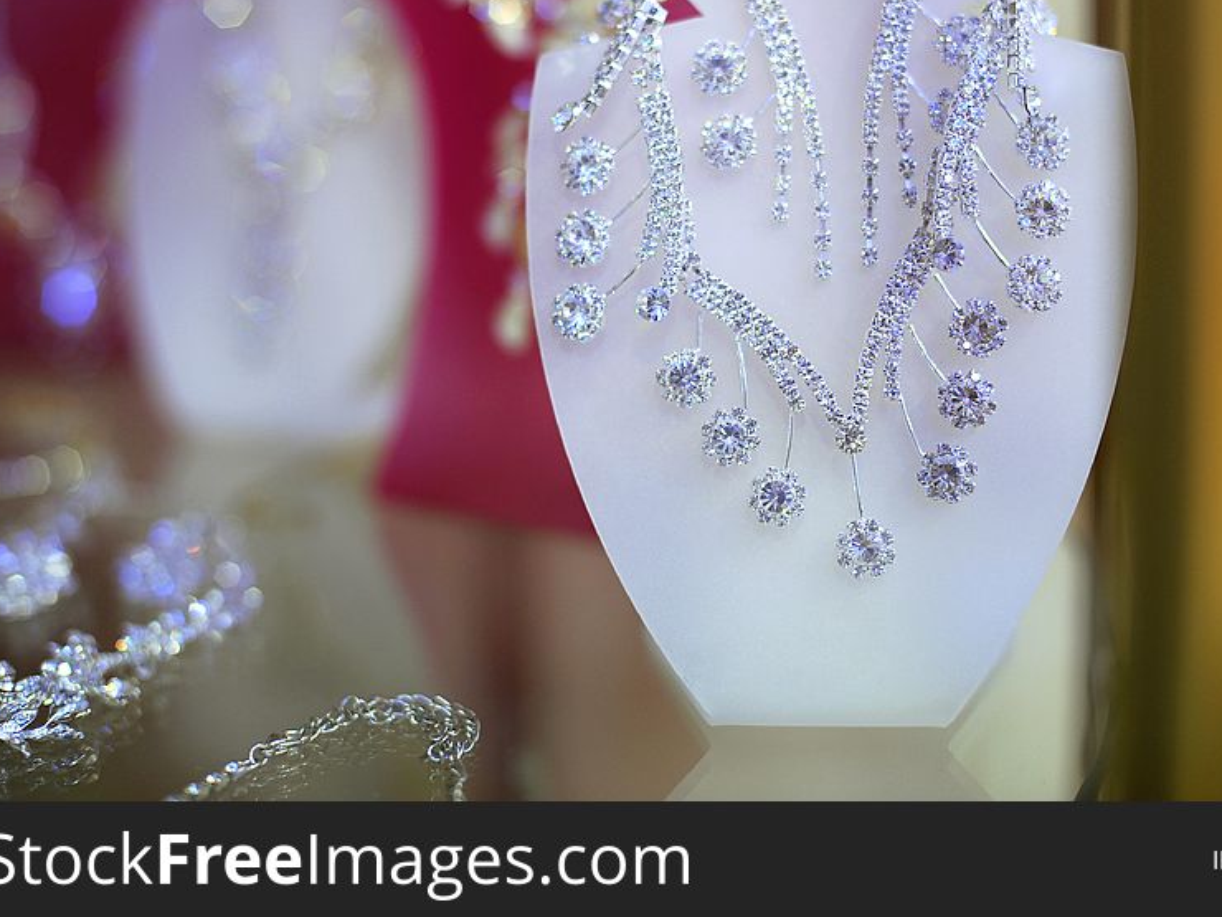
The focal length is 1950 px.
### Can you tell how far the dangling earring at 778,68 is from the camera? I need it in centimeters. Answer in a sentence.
From the lens, the dangling earring at 778,68 is about 51.2 cm away.

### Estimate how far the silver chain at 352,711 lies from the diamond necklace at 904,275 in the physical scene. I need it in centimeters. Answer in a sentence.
The actual distance between the diamond necklace at 904,275 and the silver chain at 352,711 is close to 19.7 cm.

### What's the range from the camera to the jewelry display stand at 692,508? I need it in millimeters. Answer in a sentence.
The estimated depth of the jewelry display stand at 692,508 from the camera is 519 mm.

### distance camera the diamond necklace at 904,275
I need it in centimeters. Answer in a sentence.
The camera is separated from the diamond necklace at 904,275 by 51.1 cm.

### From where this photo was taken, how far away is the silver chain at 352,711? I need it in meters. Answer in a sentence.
From the viewpoint of this photo, the silver chain at 352,711 is 0.548 m away.

